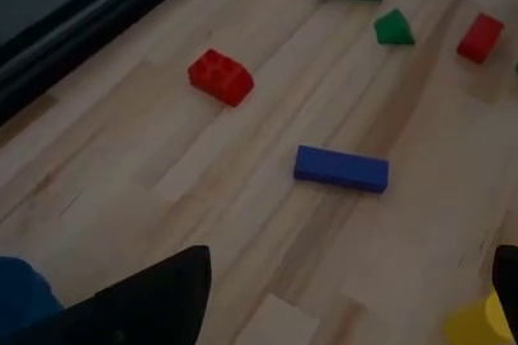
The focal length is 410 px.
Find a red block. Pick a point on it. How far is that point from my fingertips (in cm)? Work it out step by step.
Where the fingertips would meet: pixel (357, 267), depth ≈ 11.0 cm
Red block: pixel (219, 75), depth ≈ 35.4 cm
Forward = object depth − fingertip depth = 35.4 − 11.0 = 24.4 cm
Right of the fingertips ≈ -9.6 cm
Down from the fingertips ≈ -12.2 cm
Distance = √(forward² + right² + down²) = √(24.4² + (-9.6)² + (-12.2)²) = 28.9 cm
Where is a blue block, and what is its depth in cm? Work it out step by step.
Location: (325, 166)
Edges: (296, 161), (387, 177)
Apparent size = √((387 − 296)² + (177 − 161)²) = 92 px
True size ≈ 7.4 cm
Distance = focal length × true size / apparent size = 410 × 7.4 / 92 = 33.0 cm
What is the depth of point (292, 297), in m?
0.290
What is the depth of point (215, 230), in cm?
30.6
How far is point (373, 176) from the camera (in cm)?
32.8
